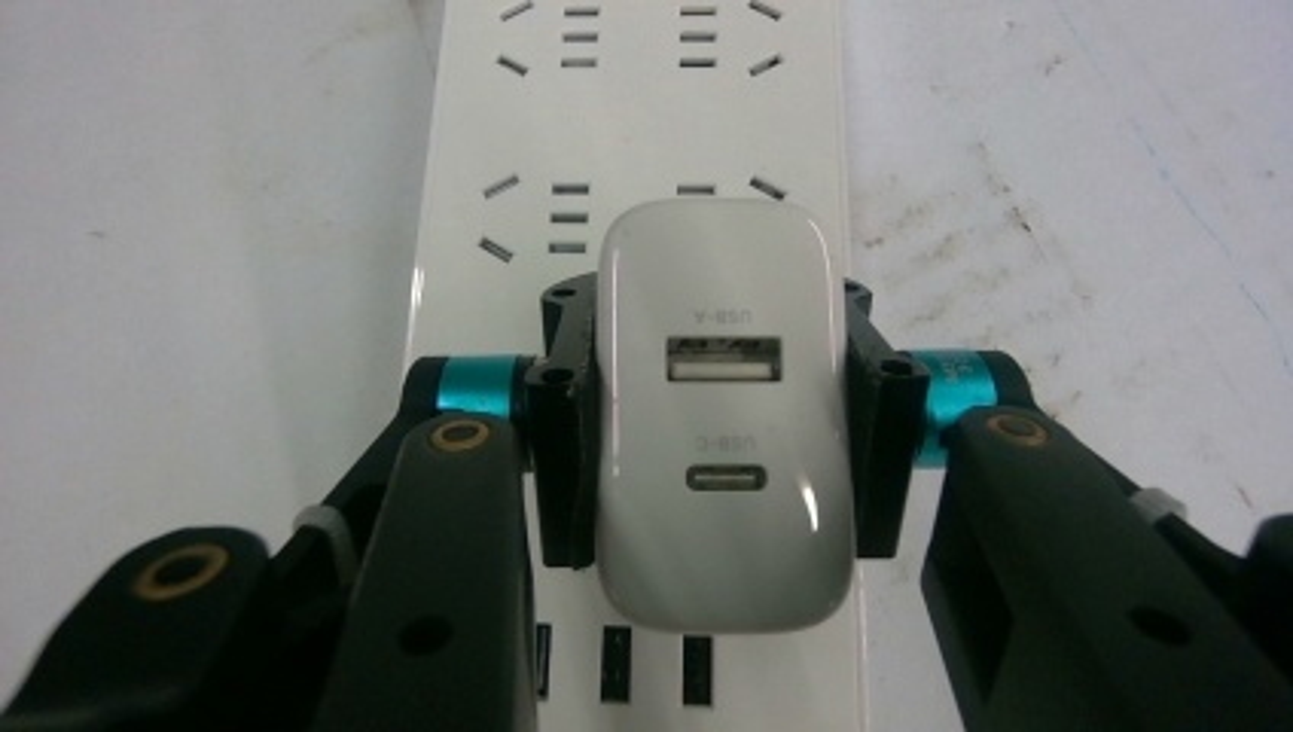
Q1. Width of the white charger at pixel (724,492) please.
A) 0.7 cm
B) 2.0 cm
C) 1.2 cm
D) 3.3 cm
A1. D) 3.3 cm

